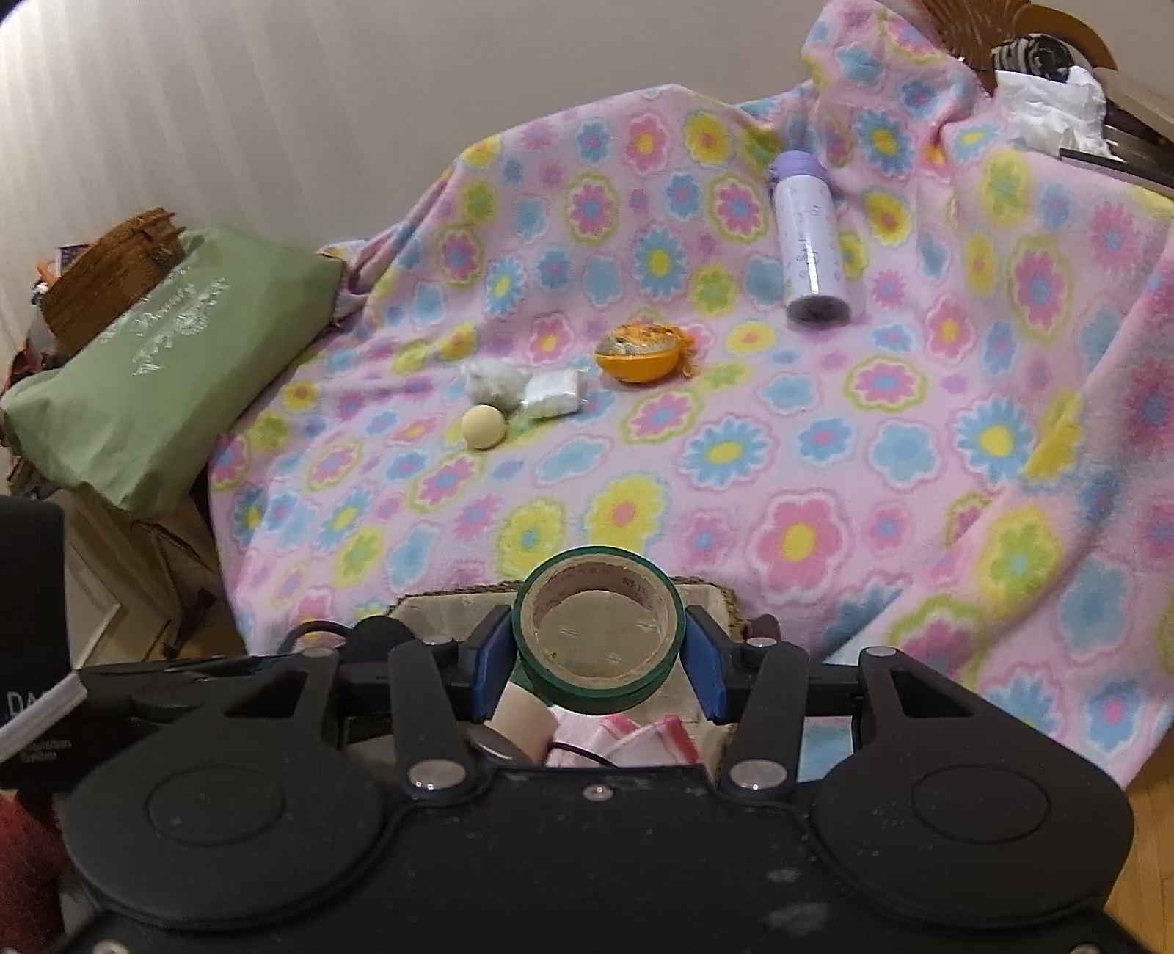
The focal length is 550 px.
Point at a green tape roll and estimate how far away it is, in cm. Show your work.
Location: (588, 568)
Opposite edges: (518, 649), (683, 608)
Span in the image = √((683 - 518)² + (649 - 608)²) = 170 px
True span ≈ 4.0 cm
Distance = focal length · true span / span in the image = 550 · 4.0 / 170 = 12.9 cm
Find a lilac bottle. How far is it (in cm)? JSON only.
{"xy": [808, 233], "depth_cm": 46.4}
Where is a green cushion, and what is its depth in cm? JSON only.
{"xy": [132, 419], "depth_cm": 43.9}
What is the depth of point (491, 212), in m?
0.594
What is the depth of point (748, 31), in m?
0.446
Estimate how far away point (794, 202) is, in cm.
47.7
